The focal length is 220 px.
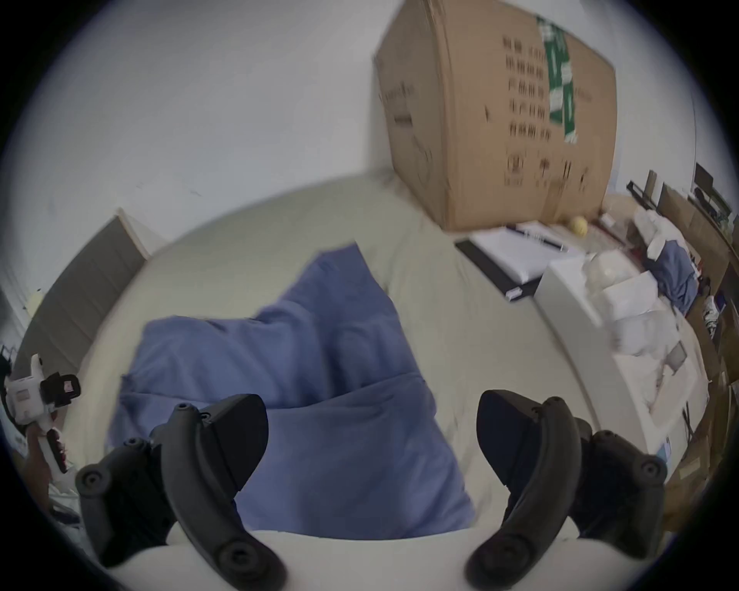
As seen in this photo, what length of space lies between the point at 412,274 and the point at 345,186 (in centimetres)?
54.9

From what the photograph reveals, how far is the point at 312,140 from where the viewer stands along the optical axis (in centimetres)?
71.9

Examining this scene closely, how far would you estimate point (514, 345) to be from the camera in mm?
224

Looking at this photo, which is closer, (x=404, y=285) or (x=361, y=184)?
(x=404, y=285)

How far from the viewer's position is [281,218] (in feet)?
1.964

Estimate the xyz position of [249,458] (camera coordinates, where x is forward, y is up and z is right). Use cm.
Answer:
(6.5, -6.7, -4.9)

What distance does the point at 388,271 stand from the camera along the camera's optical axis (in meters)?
0.345

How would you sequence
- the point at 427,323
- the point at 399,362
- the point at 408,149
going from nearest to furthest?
1. the point at 399,362
2. the point at 427,323
3. the point at 408,149

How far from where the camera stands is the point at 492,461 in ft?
0.221

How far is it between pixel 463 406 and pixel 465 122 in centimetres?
40.1

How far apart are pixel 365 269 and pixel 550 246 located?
0.348m

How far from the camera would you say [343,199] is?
24.14 inches

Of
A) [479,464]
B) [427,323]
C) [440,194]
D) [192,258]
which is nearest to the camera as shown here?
[479,464]

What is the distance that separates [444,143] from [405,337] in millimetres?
320

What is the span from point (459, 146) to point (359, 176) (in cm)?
58.2

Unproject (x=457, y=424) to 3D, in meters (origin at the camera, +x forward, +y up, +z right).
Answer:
(0.180, -0.126, 0.087)

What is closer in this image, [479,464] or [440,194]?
[479,464]

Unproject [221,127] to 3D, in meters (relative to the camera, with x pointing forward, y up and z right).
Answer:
(0.587, 0.698, -0.611)

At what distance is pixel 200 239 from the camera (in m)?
0.690

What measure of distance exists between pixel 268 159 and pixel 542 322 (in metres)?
1.028

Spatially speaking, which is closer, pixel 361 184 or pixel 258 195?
pixel 361 184

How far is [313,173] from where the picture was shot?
0.817m

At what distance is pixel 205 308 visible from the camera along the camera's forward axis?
361 mm
